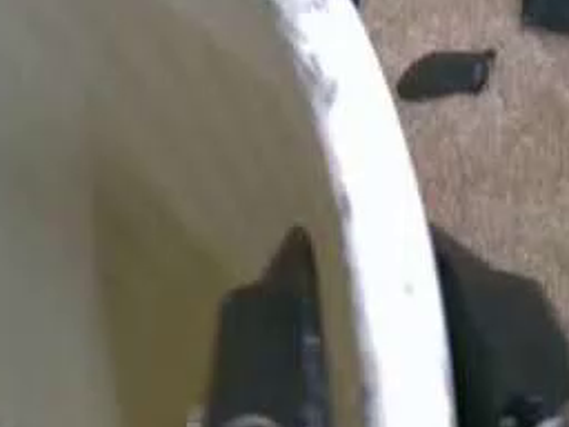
**Question:** Tell me how far into the scene pixel column 543, row 96 sits, measured from the camera. In centimeters, please. Just the number.
**Answer:** 38.3

**Question:** Tell me how far into the scene pixel column 521, row 103 sits, measured from the camera. In centimeters, please. Just the number.
**Answer:** 38.7

**Question:** Tell me how far into the scene pixel column 530, row 70 sits, measured from the camera. In centimeters, please. Just the number.
**Answer:** 39.2

**Question:** Tell me how far into the scene pixel column 50, row 187 sits, measured from the camera. In centimeters, please. Just the number.
**Answer:** 19.6

**Question:** Tell me how far into the scene pixel column 56, row 116 sits, measured from the camera. In centimeters, please. Just the number.
**Answer:** 18.2

**Question:** Tell me how far into the scene pixel column 445, row 54 sits, measured from the camera. In centimeters, please. Just the number.
**Answer:** 41.2

